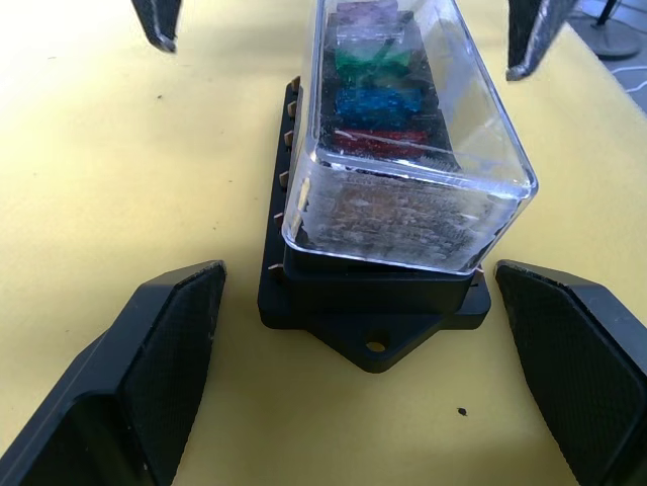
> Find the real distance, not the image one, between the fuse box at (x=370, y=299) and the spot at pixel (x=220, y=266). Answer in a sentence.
That's roughly 3.9 cm.
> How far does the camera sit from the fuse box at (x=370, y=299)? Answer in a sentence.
That's 8.5 cm.
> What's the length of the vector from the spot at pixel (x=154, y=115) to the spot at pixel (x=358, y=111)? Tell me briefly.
Roughly 9.4 cm.
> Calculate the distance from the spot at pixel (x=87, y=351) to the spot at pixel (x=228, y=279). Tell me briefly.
Best guess: 4.2 cm.
